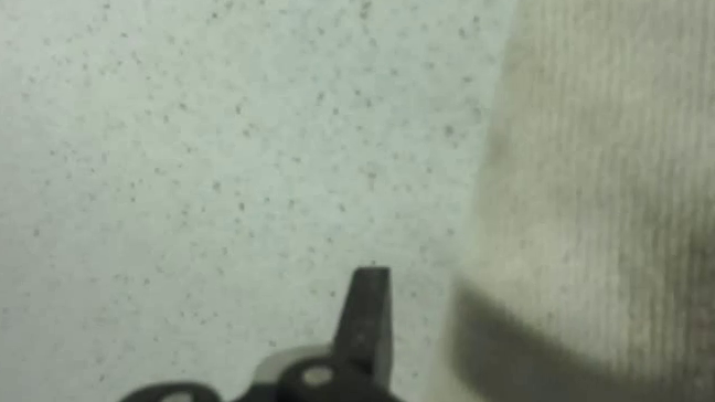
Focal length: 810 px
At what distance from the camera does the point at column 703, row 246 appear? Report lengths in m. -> Somewhere near 0.145 m.
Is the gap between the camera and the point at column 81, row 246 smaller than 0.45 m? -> yes
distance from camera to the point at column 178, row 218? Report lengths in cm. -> 25.5 cm or so.
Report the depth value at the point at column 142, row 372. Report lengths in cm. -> Depth: 30.2 cm.
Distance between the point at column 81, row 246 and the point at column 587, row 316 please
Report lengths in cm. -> ~19.2 cm
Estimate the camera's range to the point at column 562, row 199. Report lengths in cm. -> It's about 16.1 cm away.
